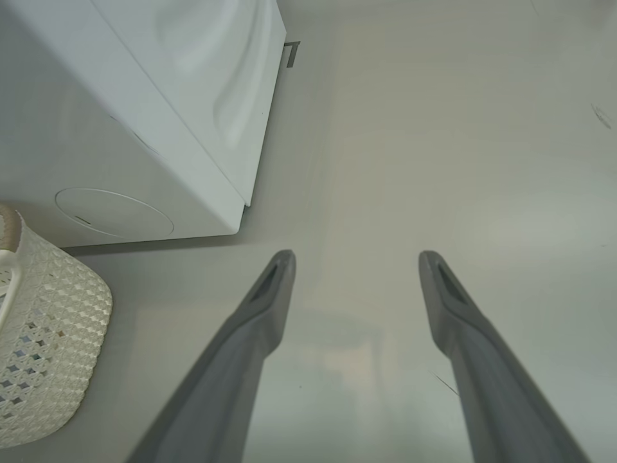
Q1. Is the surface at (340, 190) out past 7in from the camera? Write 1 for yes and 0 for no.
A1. 1

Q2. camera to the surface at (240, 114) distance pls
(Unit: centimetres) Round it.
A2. ~42cm

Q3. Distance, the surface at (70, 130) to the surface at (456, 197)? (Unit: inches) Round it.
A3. ~15in

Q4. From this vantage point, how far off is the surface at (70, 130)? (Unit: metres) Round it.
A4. ~0.25m

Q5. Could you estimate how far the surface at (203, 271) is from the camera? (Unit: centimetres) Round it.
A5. ~41cm

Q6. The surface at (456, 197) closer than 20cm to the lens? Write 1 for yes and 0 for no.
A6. 0

